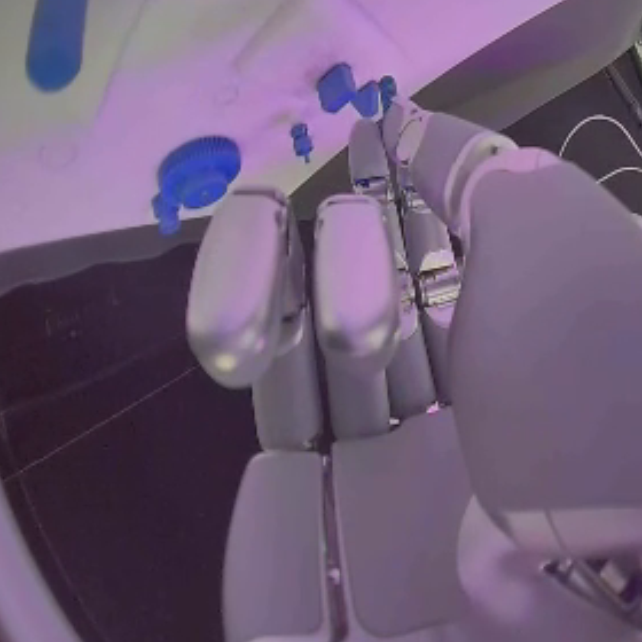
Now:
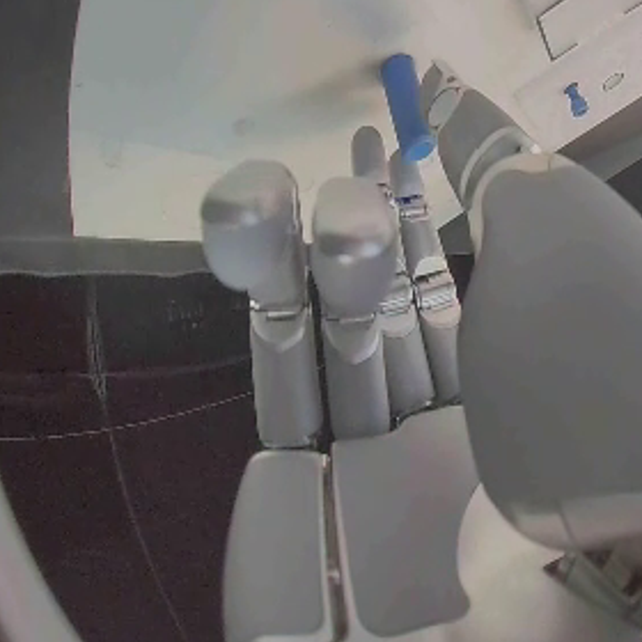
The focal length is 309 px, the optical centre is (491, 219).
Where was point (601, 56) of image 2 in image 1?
out of view
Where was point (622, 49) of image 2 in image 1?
out of view
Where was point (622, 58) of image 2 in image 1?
out of view
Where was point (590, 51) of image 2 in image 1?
out of view
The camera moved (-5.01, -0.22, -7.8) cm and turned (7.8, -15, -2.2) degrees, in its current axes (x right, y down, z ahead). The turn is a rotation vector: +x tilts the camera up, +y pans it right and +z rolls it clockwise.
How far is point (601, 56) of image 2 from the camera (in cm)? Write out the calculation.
In image 1: out of view, so can't triangulate
Depth by eye ≈ 21.8 cm
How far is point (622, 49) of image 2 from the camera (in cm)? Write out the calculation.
In image 1: out of view, so can't triangulate
Depth by eye ≈ 22.1 cm
